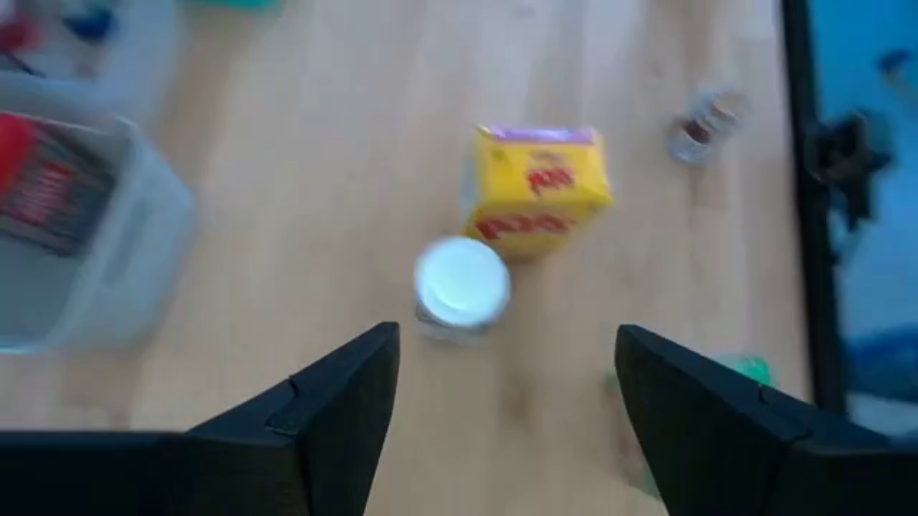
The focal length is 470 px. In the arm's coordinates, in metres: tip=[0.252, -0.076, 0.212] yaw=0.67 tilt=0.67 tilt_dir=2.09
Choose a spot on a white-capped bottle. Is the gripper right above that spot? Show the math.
White-capped bottle: pixel (461, 284)
Spot straight below the gripper: (442, 388)
Error right in the picture ≈ 0.001 m
Error up in the picture ≈ 0.045 m
Picture right, in the arm's axes = (cos(yaw), sin(yaw)) = (cos(0.67), sin(0.67)) = (0.784, 0.621)
Picture up, in the arm's axes = (-sin(yaw), cos(yaw)) = (-0.621, 0.784)
Move = error right * picture right + error up * picture up = 0.001 * (0.784, 0.621) + 0.045 * (-0.621, 0.784) = (-0.027, 0.036) m
Target = tip + move = (0.252, -0.076) + (-0.027, 0.036) = (0.225, -0.040) m
Distance to move = sqrt((-0.027)^2 + 0.036^2) = 0.045 m
Lined up (within 0.02 m)? 0.045 >= 0.02, so no
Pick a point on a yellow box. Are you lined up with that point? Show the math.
Yellow box: pixel (541, 189)
Spot straight below the gripper: (442, 388)
Error right in the picture ≈ 0.040 m
Error up in the picture ≈ 0.089 m
Picture right, in the arm's axes = (cos(yaw), sin(yaw)) = (cos(0.67), sin(0.67)) = (0.784, 0.621)
Picture up, in the arm's axes = (-sin(yaw), cos(yaw)) = (-0.621, 0.784)
Move = error right * picture right + error up * picture up = 0.040 * (0.784, 0.621) + 0.089 * (-0.621, 0.784) = (-0.024, 0.095) m
Target = tip + move = (0.252, -0.076) + (-0.024, 0.095) = (0.228, 0.019) m
Distance to move = sqrt((-0.024)^2 + 0.095^2) = 0.098 m
Lined up (within 0.02 m)? 0.098 >= 0.02, so no
